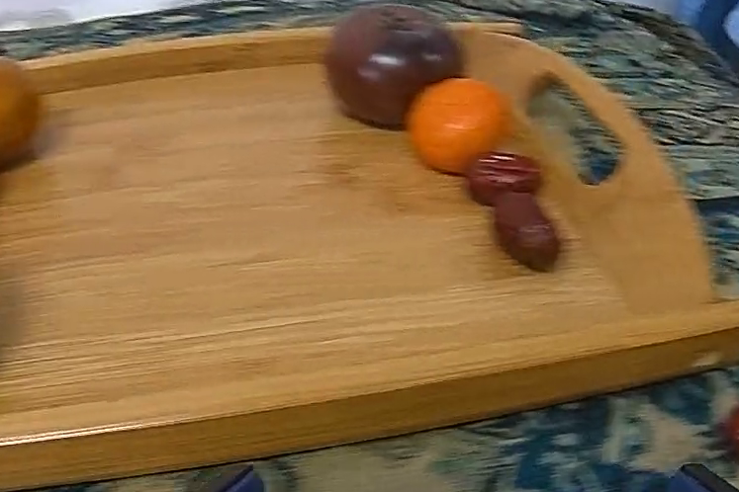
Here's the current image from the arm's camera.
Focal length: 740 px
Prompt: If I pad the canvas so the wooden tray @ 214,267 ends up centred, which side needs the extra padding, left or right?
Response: left

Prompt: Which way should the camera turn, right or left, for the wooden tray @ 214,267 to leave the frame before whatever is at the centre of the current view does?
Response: right

